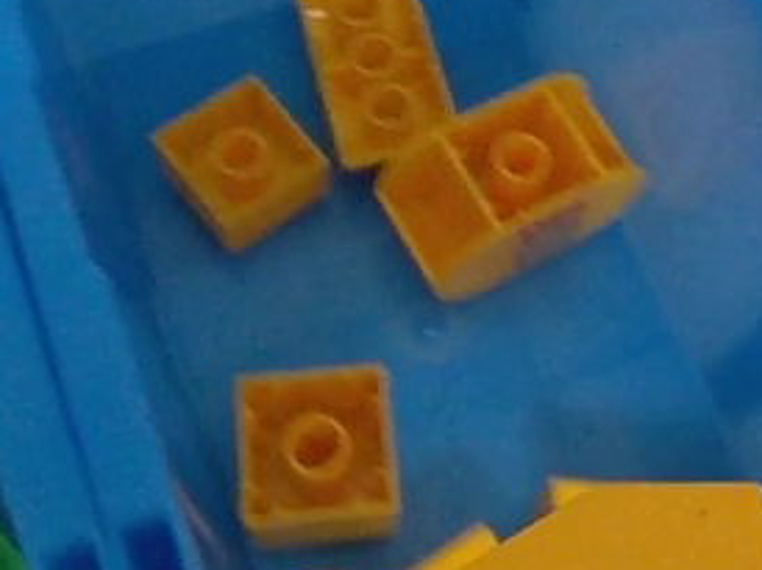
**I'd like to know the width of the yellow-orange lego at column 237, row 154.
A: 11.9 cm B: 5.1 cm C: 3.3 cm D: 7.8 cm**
C

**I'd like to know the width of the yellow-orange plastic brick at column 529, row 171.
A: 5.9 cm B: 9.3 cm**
A

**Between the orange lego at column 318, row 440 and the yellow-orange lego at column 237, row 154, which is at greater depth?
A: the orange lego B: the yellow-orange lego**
B

